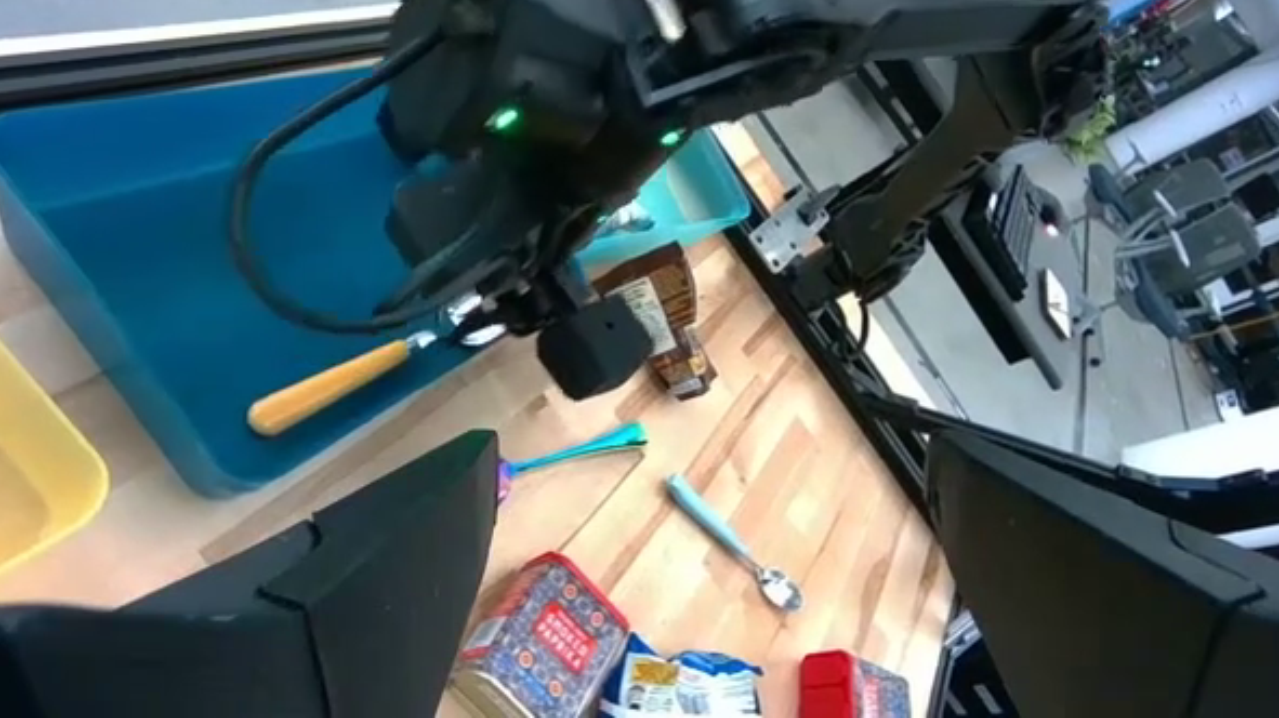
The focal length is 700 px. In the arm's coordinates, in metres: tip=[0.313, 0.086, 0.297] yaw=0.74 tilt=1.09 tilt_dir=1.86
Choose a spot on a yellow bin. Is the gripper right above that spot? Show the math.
Yellow bin: pixel (31, 470)
Going straight down, the gripper lands at: (230, 668)
Error right in the image ≈ -0.097 m
Error up in the image ≈ 0.066 m
Image right, in the arm's axes = (cos(yaw), sin(yaw)) = (cos(0.74), sin(0.74)) = (0.738, 0.674)
Image up, in the arm's axes = (-sin(yaw), cos(yaw)) = (-0.674, 0.738)
Move = error right * image right + error up * image up = -0.097 * (0.738, 0.674) + 0.066 * (-0.674, 0.738) = (-0.116, -0.017) m
New position = tip + move = (0.313, 0.086) + (-0.116, -0.017) = (0.197, 0.069) m
Distance to move = sqrt((-0.116)^2 + (-0.017)^2) = 0.117 m
Lined up (within 0.02 m)? 0.117 >= 0.02, so no
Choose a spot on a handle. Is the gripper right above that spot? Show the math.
Handle: pixel (295, 403)
Going straight down, the gripper lands at: (230, 668)
Error right in the image ≈ -0.009 m (measured in the arm's xy plane; from this camera angle, the point appears right of the landing spot)
Error up in the image ≈ 0.126 m
Image right, in the arm's axes = (cos(yaw), sin(yaw)) = (cos(0.74), sin(0.74)) = (0.738, 0.674)
Image up, in the arm's axes = (-sin(yaw), cos(yaw)) = (-0.674, 0.738)
Move = error right * image right + error up * image up = -0.009 * (0.738, 0.674) + 0.126 * (-0.674, 0.738) = (-0.092, 0.087) m
New position = tip + move = (0.313, 0.086) + (-0.092, 0.087) = (0.221, 0.173) m
Distance to move = sqrt((-0.092)^2 + 0.087^2) = 0.127 m
Lined up (within 0.02 m)? 0.127 >= 0.02, so no
